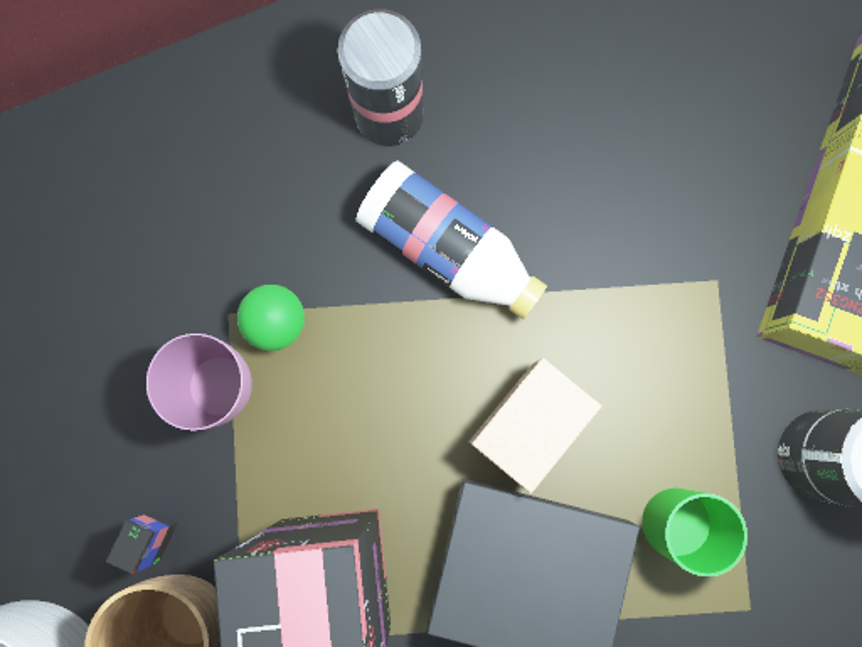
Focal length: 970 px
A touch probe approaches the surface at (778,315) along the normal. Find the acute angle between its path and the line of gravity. 90°.
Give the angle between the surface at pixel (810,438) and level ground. 90°.
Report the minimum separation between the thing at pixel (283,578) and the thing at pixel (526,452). 0.08 m.
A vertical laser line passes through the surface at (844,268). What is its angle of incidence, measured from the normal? 0°.
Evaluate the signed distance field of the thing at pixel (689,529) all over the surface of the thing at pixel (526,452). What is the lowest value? 0.08 m.
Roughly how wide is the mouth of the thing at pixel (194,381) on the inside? 0.06 m.
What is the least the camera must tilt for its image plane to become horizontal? 6°.
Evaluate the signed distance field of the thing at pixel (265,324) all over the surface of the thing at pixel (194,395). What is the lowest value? 0.01 m.
